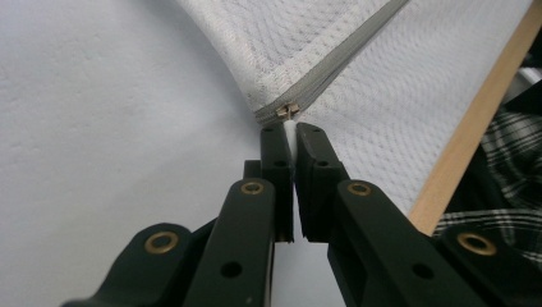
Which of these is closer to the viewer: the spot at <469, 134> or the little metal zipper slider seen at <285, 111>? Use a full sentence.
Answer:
Between the spot at <469, 134> and the little metal zipper slider seen at <285, 111>, the one closer to the camera is the little metal zipper slider seen at <285, 111>.
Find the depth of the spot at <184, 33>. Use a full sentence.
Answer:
The camera is separated from the spot at <184, 33> by 13.7 cm.
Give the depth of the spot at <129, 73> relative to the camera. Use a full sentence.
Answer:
Seen from the camera, the spot at <129, 73> lies at a depth of 12.2 cm.
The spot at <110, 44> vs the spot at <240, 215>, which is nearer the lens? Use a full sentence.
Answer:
Of the spot at <240, 215> and the spot at <110, 44>, the one nearer the lens is the spot at <240, 215>.
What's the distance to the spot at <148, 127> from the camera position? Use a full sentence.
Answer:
The distance between the lens and the spot at <148, 127> is 11.8 cm.
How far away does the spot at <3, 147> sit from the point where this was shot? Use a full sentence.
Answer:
Seen from the camera, the spot at <3, 147> lies at a depth of 9.9 cm.
